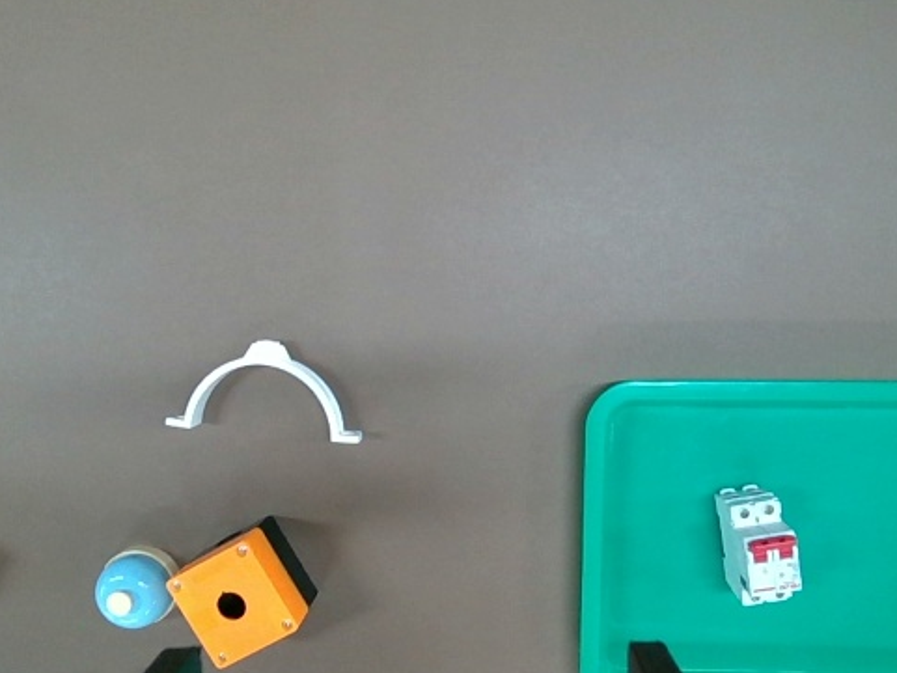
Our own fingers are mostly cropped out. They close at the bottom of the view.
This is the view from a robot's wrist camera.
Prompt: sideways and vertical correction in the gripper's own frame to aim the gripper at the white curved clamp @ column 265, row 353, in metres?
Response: 0.136m to the left and 0.046m up

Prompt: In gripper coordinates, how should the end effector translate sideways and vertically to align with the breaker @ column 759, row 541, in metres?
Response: 0.216m to the right and 0.078m down

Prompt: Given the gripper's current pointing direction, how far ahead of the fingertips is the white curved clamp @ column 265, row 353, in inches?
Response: approximately 15.6in

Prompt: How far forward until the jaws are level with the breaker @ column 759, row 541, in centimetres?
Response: approximately 31.8cm

